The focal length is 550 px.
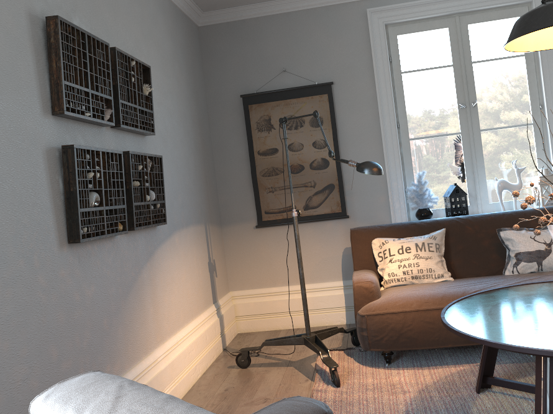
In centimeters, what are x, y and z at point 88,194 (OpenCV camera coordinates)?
(-82, -5, 242)

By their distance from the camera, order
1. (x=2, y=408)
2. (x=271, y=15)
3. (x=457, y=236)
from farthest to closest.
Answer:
1. (x=271, y=15)
2. (x=457, y=236)
3. (x=2, y=408)

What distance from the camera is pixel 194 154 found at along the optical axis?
4.22 metres

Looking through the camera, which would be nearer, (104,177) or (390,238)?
(104,177)

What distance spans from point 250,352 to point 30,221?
2.36 meters

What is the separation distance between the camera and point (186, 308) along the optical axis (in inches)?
144

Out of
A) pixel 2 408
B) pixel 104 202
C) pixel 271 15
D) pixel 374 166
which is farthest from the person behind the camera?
pixel 271 15

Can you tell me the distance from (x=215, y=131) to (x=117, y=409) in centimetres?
390

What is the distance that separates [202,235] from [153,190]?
1058 millimetres

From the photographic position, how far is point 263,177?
4637mm

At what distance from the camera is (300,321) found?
4639 millimetres

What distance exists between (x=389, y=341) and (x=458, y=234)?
1.04 meters

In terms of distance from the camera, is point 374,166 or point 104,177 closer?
point 104,177

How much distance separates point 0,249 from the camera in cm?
192

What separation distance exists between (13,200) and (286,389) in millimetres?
1915

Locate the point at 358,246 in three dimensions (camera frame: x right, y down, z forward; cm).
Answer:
(59, 29, 397)

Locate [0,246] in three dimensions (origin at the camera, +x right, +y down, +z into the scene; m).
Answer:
(-0.95, 0.13, 1.92)

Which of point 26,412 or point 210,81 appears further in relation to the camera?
point 210,81

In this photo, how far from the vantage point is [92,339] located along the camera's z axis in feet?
8.06

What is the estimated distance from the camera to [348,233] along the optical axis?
459 cm

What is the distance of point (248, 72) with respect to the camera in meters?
4.67

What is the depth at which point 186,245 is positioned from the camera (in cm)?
380

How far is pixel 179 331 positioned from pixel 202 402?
477mm
